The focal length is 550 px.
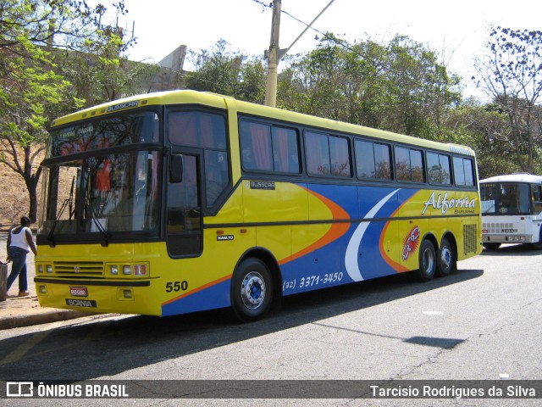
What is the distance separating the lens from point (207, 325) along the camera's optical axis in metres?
8.55

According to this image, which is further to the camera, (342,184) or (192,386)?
(342,184)

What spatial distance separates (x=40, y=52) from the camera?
35.9 feet

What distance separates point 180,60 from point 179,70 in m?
1.93

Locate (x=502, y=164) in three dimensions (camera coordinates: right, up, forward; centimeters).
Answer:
(1707, 284, 4084)

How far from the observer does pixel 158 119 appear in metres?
7.30

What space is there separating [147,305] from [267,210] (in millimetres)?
2625

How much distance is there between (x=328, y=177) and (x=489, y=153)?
114 ft

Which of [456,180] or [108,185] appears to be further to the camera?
[456,180]

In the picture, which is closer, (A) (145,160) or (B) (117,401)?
(B) (117,401)

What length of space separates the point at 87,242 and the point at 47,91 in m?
5.29

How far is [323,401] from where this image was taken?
192 inches

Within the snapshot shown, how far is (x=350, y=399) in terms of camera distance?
4.91 m

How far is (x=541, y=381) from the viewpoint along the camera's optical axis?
17.6ft

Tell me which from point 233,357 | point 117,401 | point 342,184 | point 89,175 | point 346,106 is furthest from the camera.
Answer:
point 346,106

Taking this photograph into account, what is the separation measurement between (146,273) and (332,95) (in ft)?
75.6

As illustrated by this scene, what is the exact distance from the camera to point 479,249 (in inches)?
624

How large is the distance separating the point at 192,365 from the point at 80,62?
11.7 meters

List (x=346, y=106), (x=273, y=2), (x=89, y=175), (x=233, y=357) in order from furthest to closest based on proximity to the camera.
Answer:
(x=346, y=106) > (x=273, y=2) > (x=89, y=175) > (x=233, y=357)

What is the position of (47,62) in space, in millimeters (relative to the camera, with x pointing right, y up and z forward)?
(-4490, 2837, 11148)

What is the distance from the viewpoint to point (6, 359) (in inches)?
259

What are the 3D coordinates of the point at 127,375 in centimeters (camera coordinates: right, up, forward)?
(-151, -180, 582)

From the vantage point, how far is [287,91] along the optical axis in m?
31.6
